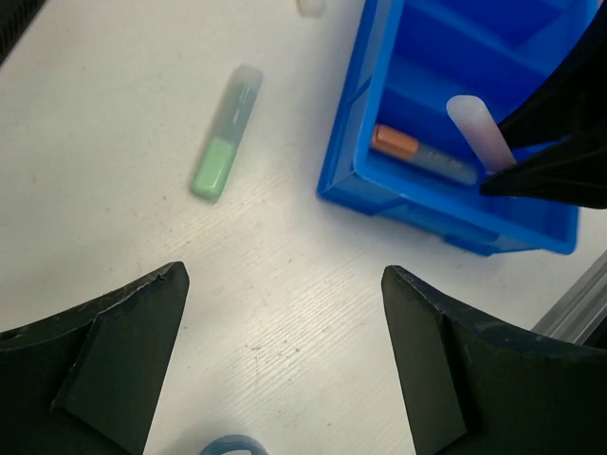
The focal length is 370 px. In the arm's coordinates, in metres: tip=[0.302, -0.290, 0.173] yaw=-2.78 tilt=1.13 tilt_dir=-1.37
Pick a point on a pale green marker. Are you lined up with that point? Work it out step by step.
Pale green marker: pixel (245, 82)
Where the gripper would land, going straight down: (228, 293)
Error right in the image ≈ 0.006 m
Error up in the image ≈ 0.176 m
Image right, in the arm's axes = (cos(yaw), sin(yaw)) = (cos(-2.78), sin(-2.78)) = (-0.935, -0.354)
Image up, in the arm's axes = (-sin(yaw), cos(yaw)) = (0.354, -0.935)
Move = error right × image right + error up × image up = 0.006 × (-0.935, -0.354) + 0.176 × (0.354, -0.935) = (0.057, -0.167) m
New position = tip + move = (0.302, -0.290) + (0.057, -0.167) = (0.359, -0.457) m
Length of the move = √(0.057² + (-0.167)²) = 0.176 m
Lined up (within 0.02 m)? 0.176 ≥ 0.02, so no
